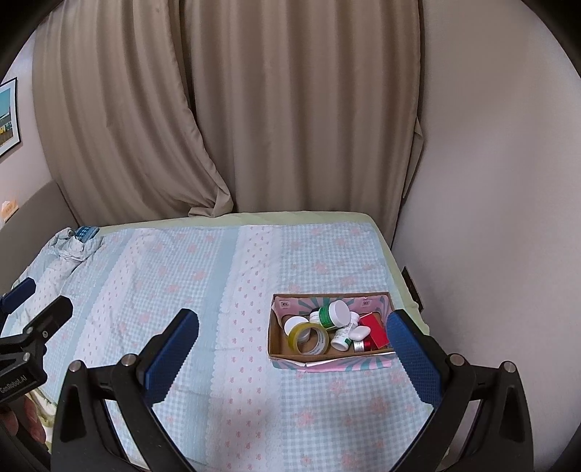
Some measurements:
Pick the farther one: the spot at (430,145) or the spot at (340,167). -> The spot at (340,167)
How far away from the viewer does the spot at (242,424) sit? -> Approximately 39 cm
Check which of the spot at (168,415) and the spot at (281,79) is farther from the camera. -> The spot at (281,79)
